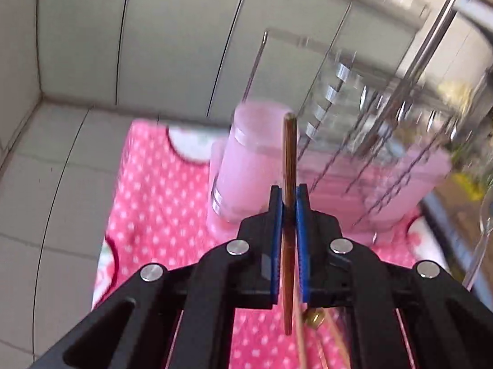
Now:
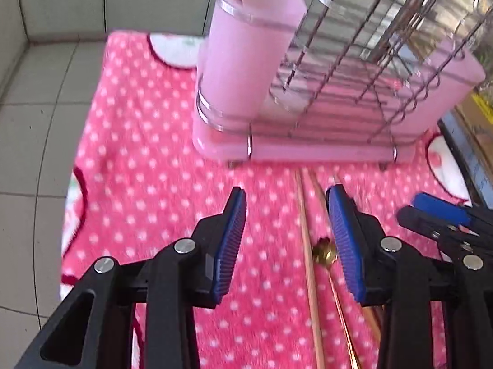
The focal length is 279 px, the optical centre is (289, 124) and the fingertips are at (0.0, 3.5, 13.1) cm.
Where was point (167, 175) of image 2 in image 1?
[185, 252]
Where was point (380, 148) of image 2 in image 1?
[361, 233]
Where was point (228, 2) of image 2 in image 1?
[240, 128]
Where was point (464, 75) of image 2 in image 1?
[431, 172]
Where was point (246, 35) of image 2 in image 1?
[252, 158]
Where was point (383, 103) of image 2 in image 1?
[364, 196]
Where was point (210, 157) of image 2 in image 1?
[220, 239]
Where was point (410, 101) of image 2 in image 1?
[385, 195]
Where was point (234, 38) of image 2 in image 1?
[243, 158]
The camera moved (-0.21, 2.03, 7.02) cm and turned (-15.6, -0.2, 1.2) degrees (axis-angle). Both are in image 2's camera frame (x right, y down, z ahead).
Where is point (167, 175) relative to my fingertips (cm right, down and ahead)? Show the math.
Match in image 1: (185, 252)
Lens distortion: too large to triangulate
Estimated depth ≈ 23.8 cm
Right of the camera ≈ -11.3 cm
Down from the camera ≈ 4.8 cm
From the fingertips = (right, down, depth) − fingertips = (-11.3, 4.8, 23.8) − (0.0, 3.5, 13.1) = (-11.3, 1.3, 10.7) cm
Would the fingertips close on that exact spot? no
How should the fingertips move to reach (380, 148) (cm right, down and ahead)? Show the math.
Match in image 1: (361, 233)
Lens distortion: too large to triangulate
Estimated depth ≈ 30.8 cm
Right of the camera ≈ 10.5 cm
Down from the camera ≈ 2.8 cm
From the fingertips = (right, down, depth) − fingertips = (10.5, 2.8, 30.8) − (0.0, 3.5, 13.1) = (10.5, -0.7, 17.7) cm
Would the fingertips close on that exact spot? no
